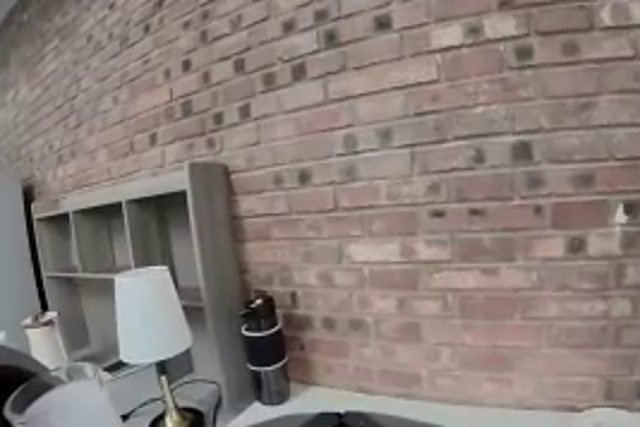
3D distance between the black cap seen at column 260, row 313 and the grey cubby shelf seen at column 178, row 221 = 0.394 m
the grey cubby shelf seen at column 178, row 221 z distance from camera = 0.961 m
